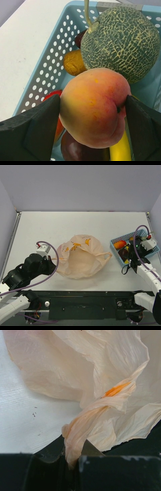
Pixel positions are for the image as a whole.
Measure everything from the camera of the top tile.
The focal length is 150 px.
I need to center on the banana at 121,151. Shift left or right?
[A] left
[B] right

B

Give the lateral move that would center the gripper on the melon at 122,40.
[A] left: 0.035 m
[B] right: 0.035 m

B

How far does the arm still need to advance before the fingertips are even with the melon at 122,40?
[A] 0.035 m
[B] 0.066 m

B

